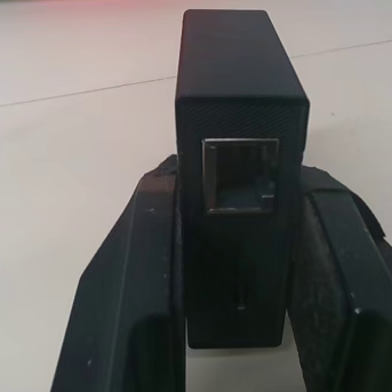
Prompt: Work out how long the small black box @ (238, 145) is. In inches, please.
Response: Estimated 2.8 inches.

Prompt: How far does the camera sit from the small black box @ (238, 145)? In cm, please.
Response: Depth: 7.1 centimeters.

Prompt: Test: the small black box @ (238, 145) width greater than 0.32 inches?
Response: yes

